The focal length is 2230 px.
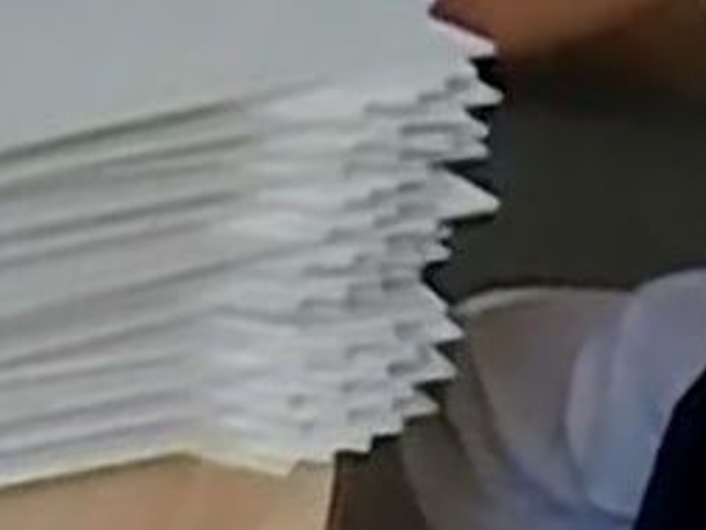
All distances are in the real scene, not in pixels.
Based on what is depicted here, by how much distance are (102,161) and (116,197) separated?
0.050 feet

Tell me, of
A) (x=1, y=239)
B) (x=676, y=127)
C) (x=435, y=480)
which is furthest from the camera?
(x=435, y=480)

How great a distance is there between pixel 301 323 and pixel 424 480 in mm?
656

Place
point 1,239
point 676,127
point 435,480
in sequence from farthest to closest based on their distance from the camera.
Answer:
point 435,480 > point 676,127 > point 1,239

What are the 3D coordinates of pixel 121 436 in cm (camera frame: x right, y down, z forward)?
(-9.2, 6.8, 88.9)

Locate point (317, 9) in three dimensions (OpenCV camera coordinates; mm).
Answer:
(-16, -113, 1001)

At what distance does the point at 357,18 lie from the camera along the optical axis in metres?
0.98

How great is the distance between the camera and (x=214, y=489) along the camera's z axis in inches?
35.14

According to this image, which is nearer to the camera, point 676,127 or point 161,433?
point 161,433

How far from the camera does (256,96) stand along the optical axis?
36.45 inches

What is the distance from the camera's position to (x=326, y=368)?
905 mm

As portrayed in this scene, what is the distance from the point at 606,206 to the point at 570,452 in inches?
6.54

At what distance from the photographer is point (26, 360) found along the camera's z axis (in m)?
0.87

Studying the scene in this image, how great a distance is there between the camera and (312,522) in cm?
85.8

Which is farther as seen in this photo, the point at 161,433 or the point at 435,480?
the point at 435,480

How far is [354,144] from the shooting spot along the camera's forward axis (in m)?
0.90

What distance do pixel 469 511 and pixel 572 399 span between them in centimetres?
11.4

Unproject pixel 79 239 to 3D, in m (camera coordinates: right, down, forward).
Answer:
(-0.106, -0.010, 0.873)

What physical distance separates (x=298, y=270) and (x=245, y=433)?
0.07m

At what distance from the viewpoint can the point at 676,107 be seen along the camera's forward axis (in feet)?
4.37

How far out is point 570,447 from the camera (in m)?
1.48

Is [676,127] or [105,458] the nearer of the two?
[105,458]

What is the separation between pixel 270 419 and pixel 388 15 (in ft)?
0.64
